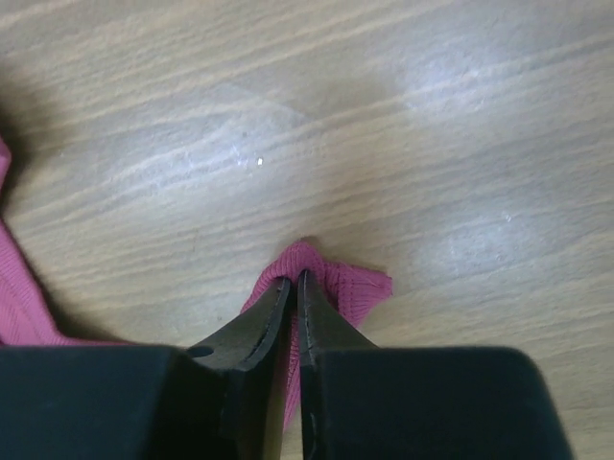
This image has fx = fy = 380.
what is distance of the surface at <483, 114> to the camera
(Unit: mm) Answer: 131
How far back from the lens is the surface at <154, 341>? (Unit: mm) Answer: 173
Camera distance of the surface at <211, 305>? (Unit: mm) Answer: 164
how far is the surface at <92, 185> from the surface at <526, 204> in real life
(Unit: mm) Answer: 170
